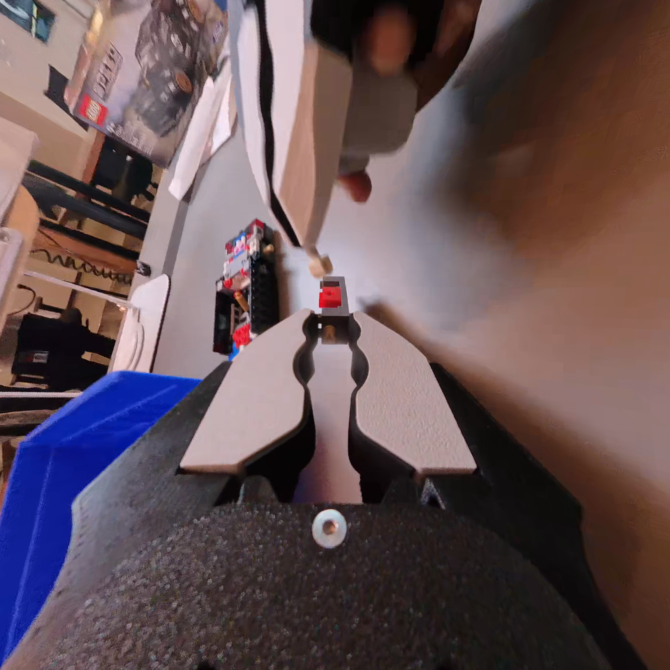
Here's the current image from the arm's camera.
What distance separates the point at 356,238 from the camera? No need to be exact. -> Roughly 19 cm.
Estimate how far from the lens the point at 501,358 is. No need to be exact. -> Roughly 12 cm.
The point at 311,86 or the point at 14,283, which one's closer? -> The point at 311,86.
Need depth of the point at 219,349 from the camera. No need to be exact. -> Roughly 23 cm.
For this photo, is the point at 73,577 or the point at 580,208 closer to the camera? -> The point at 73,577.
